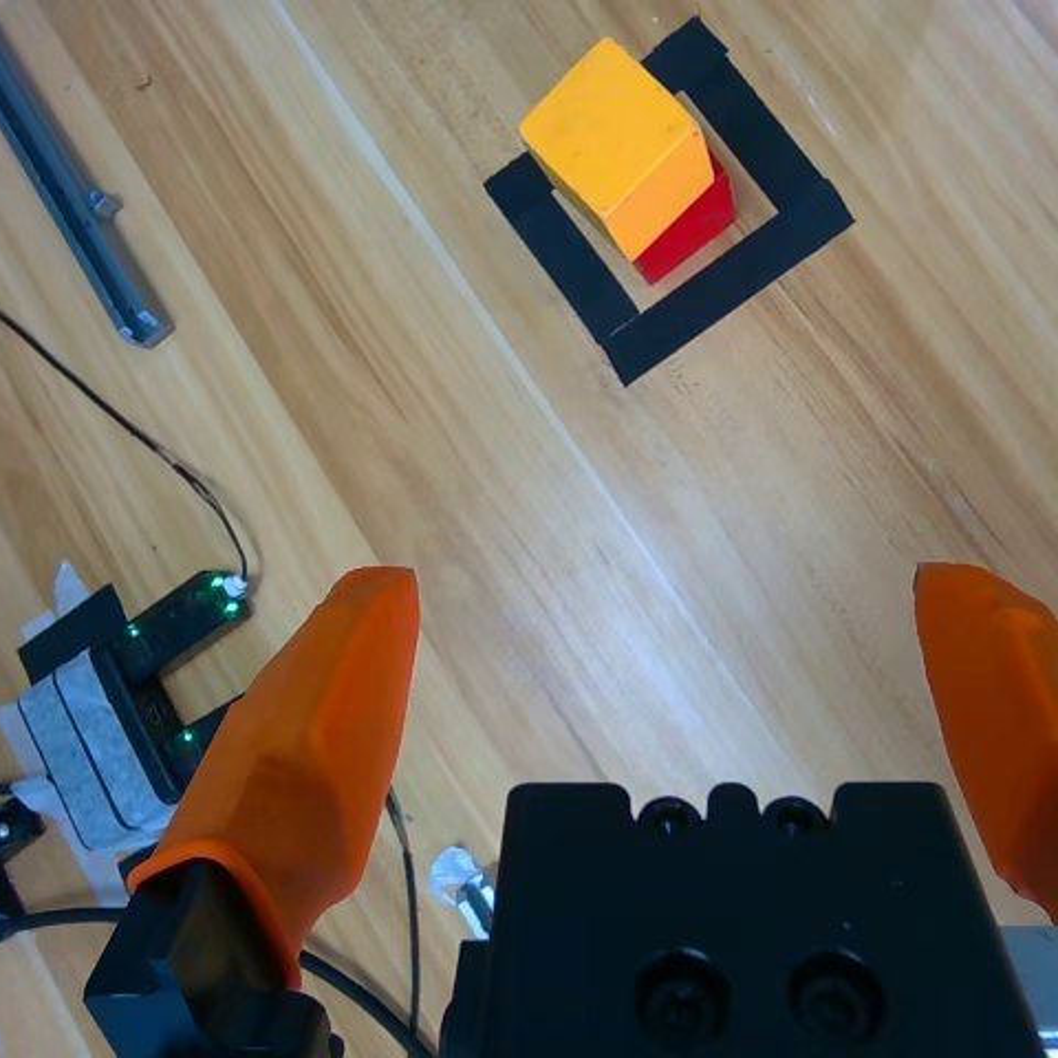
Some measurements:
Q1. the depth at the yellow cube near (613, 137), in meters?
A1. 0.246

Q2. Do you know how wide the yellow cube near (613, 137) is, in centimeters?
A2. 5.4

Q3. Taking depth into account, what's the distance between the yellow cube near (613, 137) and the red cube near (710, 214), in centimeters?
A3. 6.3

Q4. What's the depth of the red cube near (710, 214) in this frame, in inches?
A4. 11.8

